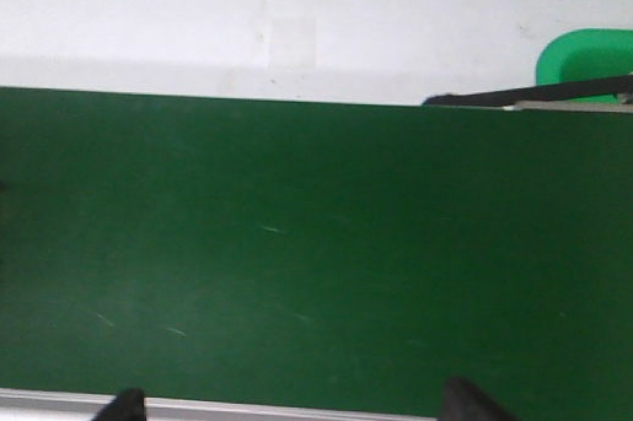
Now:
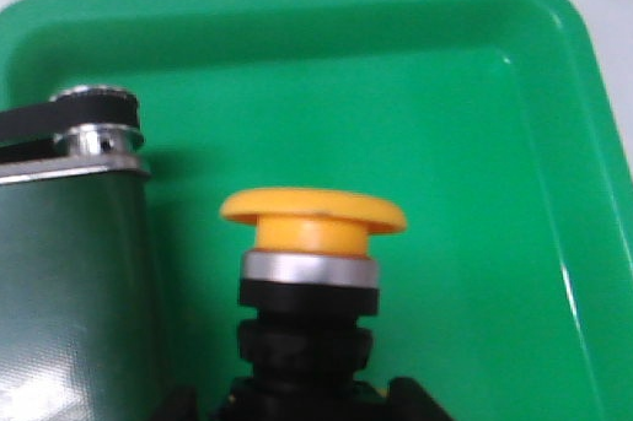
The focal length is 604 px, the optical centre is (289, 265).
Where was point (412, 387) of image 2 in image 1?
on the gripper
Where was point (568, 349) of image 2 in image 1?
out of view
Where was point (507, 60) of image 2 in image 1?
out of view
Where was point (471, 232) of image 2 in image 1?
out of view
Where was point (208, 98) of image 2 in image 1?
out of view
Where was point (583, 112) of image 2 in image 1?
out of view
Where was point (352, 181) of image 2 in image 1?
out of view
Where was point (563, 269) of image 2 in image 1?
out of view
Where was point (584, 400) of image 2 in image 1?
out of view
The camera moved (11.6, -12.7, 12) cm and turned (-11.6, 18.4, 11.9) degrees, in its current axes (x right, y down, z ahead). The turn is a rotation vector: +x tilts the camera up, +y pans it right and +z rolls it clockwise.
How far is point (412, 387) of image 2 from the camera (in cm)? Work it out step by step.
In image 1: it moves with the camera, so can't triangulate
Estimated depth ~ 11.1 cm
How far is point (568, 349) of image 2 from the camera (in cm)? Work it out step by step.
In image 1: out of view, so can't triangulate
Estimated depth ~ 28.5 cm
